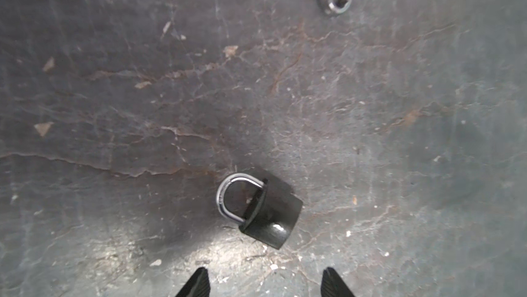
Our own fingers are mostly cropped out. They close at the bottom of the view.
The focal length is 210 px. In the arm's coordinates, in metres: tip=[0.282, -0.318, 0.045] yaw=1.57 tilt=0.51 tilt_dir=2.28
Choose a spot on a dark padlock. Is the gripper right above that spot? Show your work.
Dark padlock: pixel (273, 211)
Spot straight below the gripper: (239, 243)
Offset right in the image ≈ 0.017 m
Offset up in the image ≈ 0.022 m
Image right, in the arm's axes = (cos(yaw), sin(yaw)) = (cos(1.57), sin(1.57)) = (0.001, 1.000)
Image up, in the arm's axes = (-sin(yaw), cos(yaw)) = (-1.000, 0.001)
Move = offset right × image right + offset up × image up = 0.017 × (0.001, 1.000) + 0.022 × (-1.000, 0.001) = (-0.022, 0.017) m
New position = tip + move = (0.282, -0.318) + (-0.022, 0.017) = (0.260, -0.301) m
Length of the move = √((-0.022)² + 0.017²) = 0.028 m
Lined up (within 0.02 m)? 0.028 ≥ 0.02, so no
